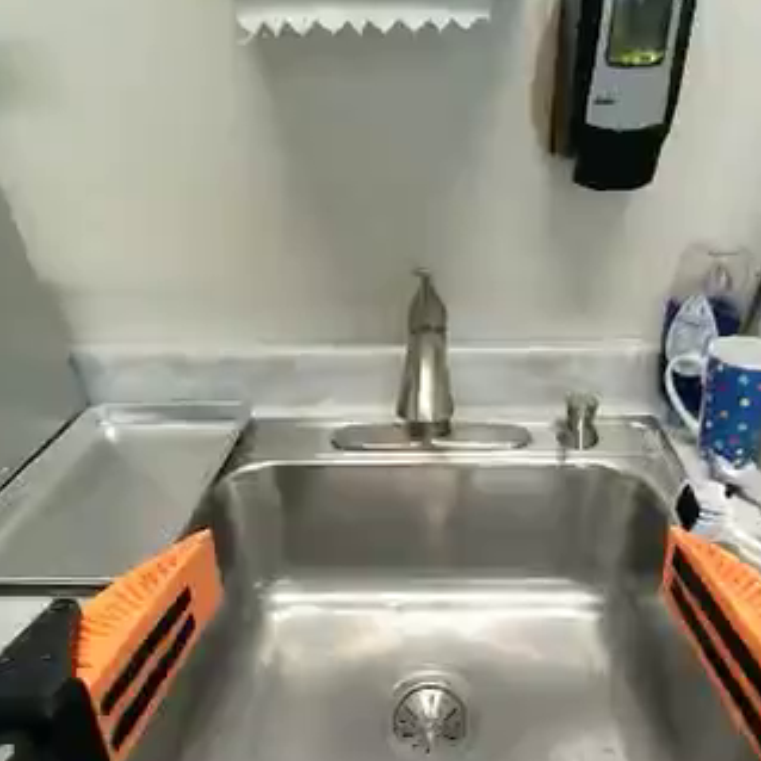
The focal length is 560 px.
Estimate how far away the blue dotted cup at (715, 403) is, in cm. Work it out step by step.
Real size: about 12.7 cm
Opposite edges: (699, 443), (743, 338)
Size in pixels = sqrt((743 - 699)^2 + (443 - 338)^2) = 114 px
Distance = focal length * real size / size in pixels = 560 * 12.7 / 114 = 62.4 cm
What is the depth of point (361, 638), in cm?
68.7
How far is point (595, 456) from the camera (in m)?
0.674
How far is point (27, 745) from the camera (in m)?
0.102
